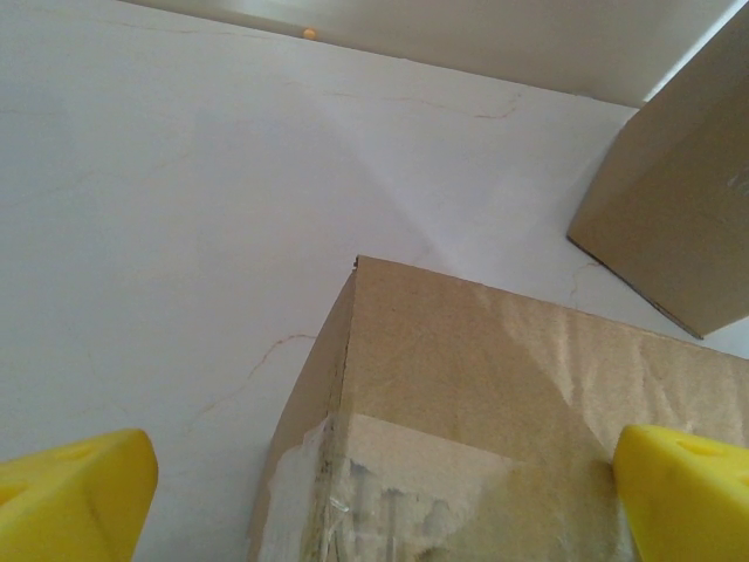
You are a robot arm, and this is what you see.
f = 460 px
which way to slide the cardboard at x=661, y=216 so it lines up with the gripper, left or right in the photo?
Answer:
left
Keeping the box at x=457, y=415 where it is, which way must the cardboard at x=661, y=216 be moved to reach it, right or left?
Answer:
left
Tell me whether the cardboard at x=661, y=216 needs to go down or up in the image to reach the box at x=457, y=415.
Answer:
down
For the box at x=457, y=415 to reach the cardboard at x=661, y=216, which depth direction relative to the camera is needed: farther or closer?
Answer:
farther
